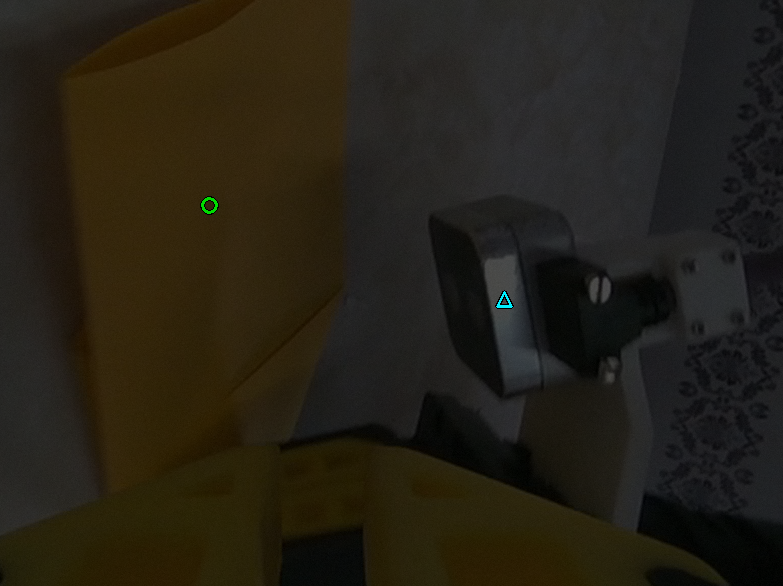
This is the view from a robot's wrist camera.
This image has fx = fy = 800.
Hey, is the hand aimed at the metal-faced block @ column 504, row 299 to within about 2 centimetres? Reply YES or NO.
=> NO
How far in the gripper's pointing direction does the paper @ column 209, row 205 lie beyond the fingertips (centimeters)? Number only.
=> 8.9
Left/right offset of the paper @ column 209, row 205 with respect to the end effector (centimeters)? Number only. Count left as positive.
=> +2.5
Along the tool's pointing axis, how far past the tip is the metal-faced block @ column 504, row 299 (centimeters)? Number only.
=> 7.9
